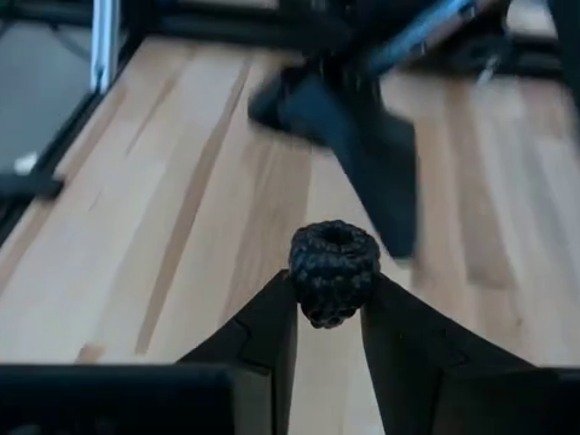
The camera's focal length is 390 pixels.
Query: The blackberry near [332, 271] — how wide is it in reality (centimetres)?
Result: 2.2 cm.
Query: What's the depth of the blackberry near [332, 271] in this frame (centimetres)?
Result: 8.8 cm.
